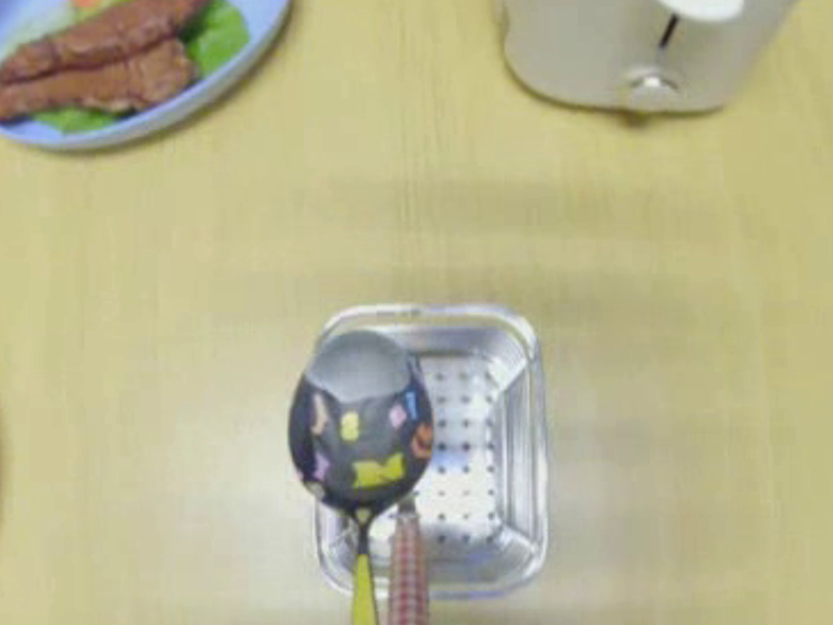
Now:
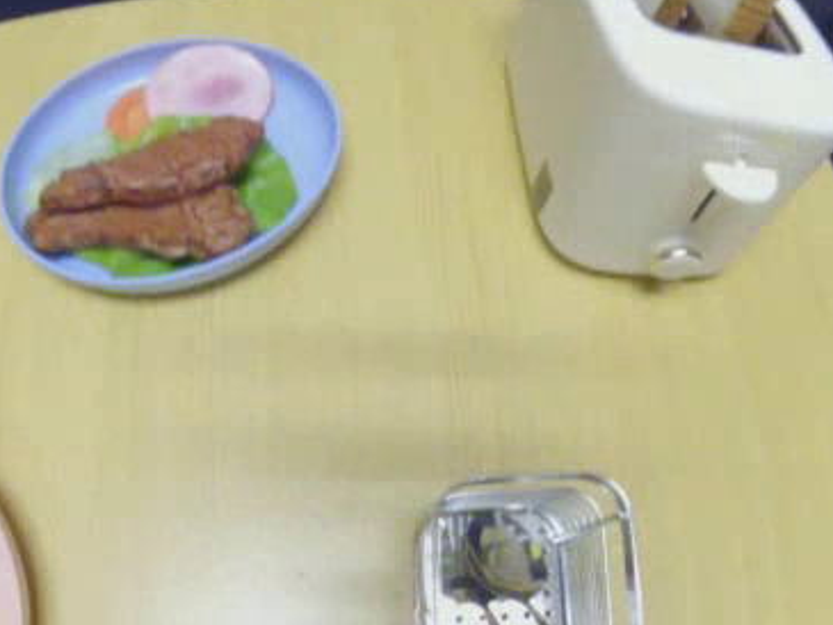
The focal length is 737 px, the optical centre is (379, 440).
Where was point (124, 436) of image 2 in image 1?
[75, 288]
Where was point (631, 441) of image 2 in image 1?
[604, 286]
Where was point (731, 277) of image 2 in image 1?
[729, 115]
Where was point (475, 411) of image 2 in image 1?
[427, 251]
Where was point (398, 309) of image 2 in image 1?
[351, 148]
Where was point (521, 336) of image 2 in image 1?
[483, 173]
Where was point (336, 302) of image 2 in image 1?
[288, 144]
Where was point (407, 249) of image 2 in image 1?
[365, 89]
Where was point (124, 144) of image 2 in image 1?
[82, 14]
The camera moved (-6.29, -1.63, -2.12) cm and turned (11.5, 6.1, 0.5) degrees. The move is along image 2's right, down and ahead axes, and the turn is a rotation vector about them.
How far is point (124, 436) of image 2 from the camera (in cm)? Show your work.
In image 1: (75, 288)
Lens distortion: too large to triangulate
Estimated depth ≈ 36.1 cm
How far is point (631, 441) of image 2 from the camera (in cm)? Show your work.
In image 1: (604, 286)
Lens distortion: too large to triangulate
Estimated depth ≈ 36.2 cm
